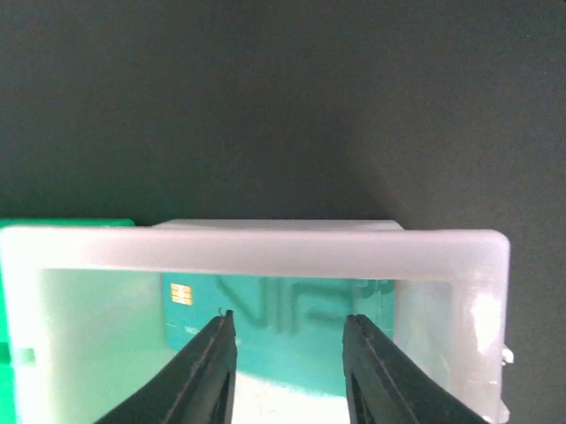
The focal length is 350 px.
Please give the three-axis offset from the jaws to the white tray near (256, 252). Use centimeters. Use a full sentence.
To bring the fingertips to the white tray near (256, 252), the gripper must move 1 centimetre left, 3 centimetres up and 1 centimetre back.
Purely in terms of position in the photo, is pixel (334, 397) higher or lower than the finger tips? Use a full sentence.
In the photo, pixel (334, 397) appears lower than the finger tips.
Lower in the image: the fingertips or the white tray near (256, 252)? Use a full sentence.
In the image, the fingertips appear lower than the white tray near (256, 252).
